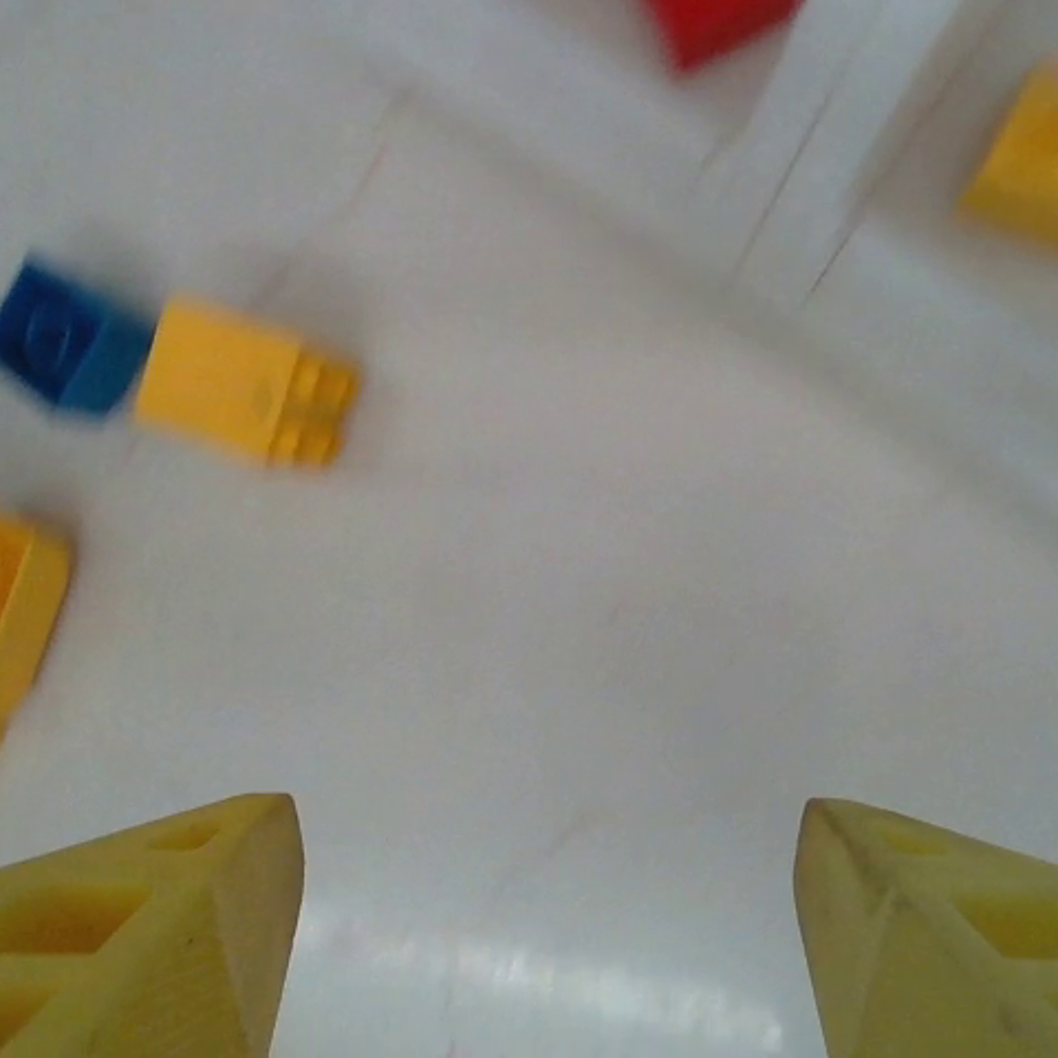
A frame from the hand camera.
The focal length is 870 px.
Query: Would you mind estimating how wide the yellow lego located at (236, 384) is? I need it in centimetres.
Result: 3.0 cm
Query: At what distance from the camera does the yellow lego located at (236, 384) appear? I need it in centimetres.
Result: 20.5 cm
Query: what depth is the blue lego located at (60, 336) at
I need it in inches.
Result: 9.0 in
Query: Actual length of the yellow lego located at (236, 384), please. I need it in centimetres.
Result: 4.8 cm
